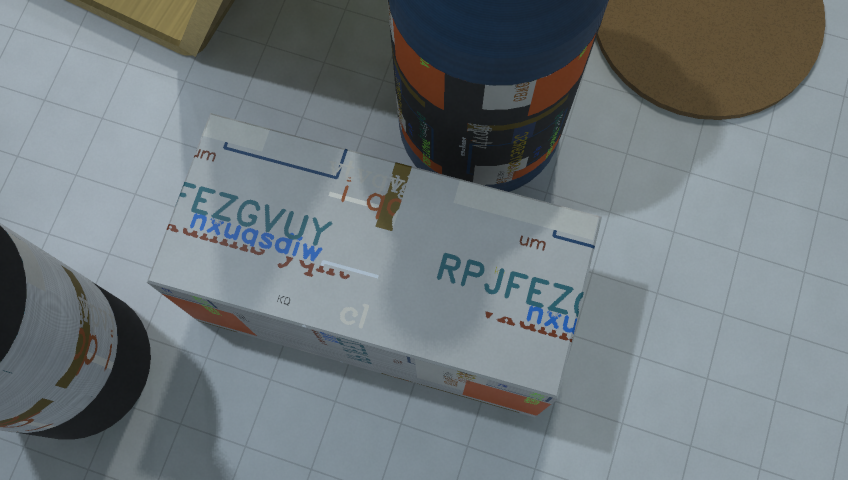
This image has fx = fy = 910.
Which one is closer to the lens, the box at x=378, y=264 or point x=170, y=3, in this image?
The box at x=378, y=264 is nearer.
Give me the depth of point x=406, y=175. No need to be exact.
About 31 centimetres from the camera.
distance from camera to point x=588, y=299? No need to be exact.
Estimated at 37 centimetres.
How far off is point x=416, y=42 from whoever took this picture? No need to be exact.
Close to 27 centimetres.
